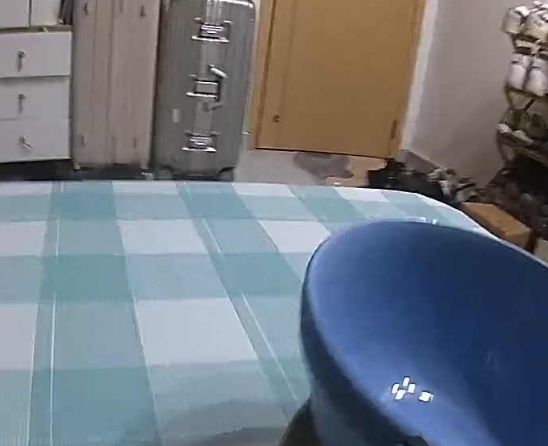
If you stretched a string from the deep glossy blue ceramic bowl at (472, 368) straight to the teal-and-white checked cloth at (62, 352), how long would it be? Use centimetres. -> 29.0 cm.
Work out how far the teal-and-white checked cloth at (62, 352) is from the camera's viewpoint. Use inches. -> 13.3 in.
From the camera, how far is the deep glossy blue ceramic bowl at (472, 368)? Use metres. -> 0.277 m.
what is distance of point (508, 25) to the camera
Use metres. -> 2.088 m.
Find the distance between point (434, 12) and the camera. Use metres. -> 3.129 m.
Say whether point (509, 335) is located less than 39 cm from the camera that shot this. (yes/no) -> Yes.
